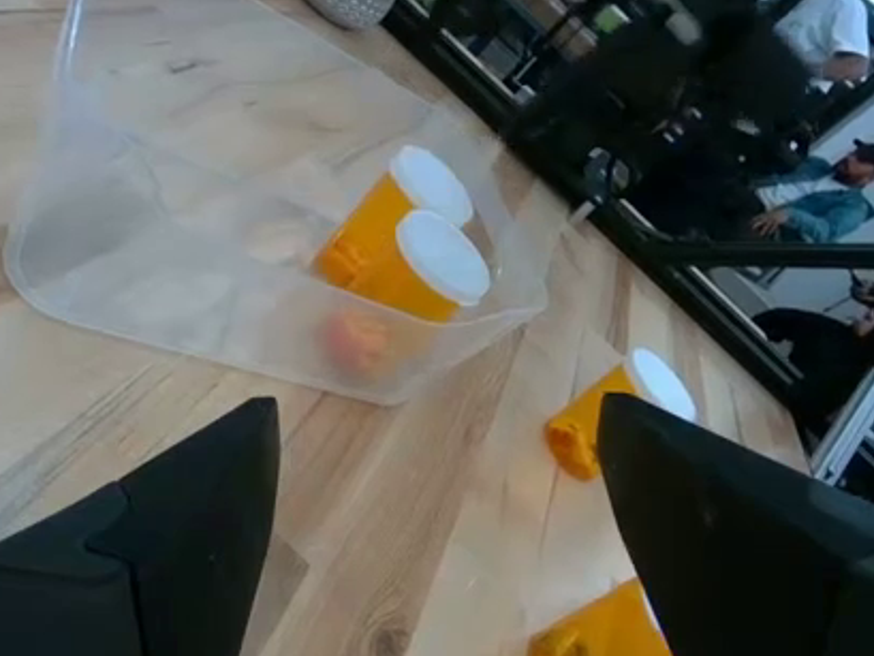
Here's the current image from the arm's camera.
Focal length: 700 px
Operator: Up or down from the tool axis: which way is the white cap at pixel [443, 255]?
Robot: down
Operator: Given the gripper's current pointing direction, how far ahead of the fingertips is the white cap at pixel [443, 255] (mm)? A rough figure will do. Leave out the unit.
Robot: 172
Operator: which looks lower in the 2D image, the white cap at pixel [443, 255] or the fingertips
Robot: the fingertips
